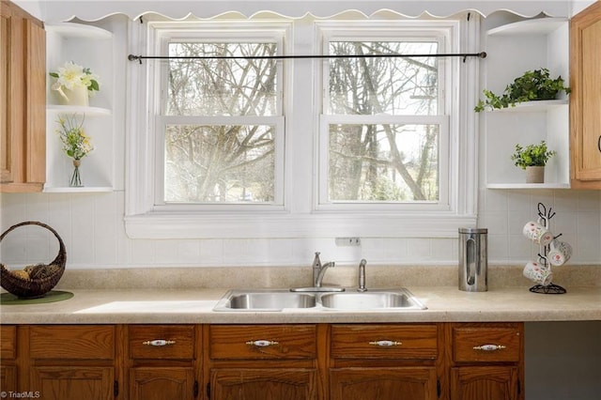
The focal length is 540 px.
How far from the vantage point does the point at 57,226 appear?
278cm

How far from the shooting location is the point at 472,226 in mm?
2807

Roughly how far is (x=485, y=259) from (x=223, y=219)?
1312 mm

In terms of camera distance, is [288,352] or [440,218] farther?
[440,218]

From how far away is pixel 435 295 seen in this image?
2.56 metres

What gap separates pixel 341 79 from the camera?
2900mm

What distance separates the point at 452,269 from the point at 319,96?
3.73 ft

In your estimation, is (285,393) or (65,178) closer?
(285,393)

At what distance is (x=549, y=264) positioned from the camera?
103 inches

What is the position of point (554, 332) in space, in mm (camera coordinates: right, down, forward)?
(1327, 694, 2842)

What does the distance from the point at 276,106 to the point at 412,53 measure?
2.57 ft

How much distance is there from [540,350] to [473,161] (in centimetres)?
105

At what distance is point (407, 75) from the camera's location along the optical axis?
291cm

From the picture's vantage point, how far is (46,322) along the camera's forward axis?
7.16 ft

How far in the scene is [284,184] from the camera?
287cm

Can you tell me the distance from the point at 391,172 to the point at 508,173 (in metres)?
0.60

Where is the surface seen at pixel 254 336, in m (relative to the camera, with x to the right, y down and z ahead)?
(-0.19, 0.55, 2.20)

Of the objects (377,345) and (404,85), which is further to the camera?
(404,85)

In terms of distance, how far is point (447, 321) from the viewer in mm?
2207

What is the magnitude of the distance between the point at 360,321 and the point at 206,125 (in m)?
1.34

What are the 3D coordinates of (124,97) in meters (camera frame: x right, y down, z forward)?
(-0.90, -0.53, 2.79)
